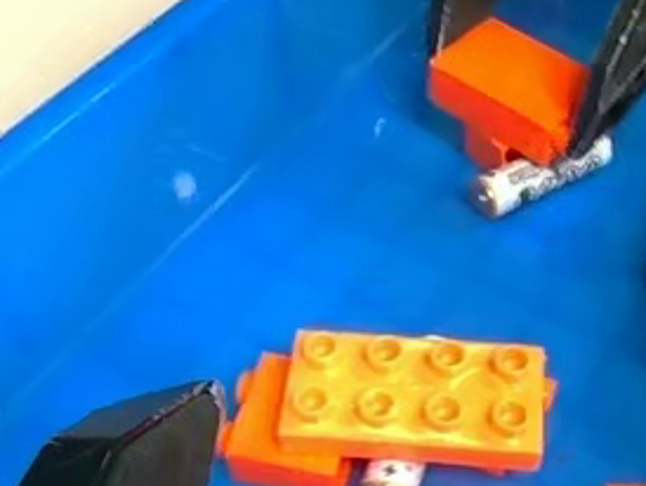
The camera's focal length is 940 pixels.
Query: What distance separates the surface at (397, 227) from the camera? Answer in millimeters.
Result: Around 275 millimeters.
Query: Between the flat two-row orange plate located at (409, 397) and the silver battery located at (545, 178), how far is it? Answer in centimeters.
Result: Somewhere around 9.5 centimeters.
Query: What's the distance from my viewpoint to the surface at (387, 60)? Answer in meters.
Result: It's 0.325 meters away.
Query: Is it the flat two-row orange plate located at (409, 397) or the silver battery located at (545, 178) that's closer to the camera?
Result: The flat two-row orange plate, by the look of it.
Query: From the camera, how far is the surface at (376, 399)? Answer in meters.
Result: That's 0.209 meters.
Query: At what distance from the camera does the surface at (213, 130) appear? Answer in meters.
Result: Roughly 0.275 meters from the viewpoint.
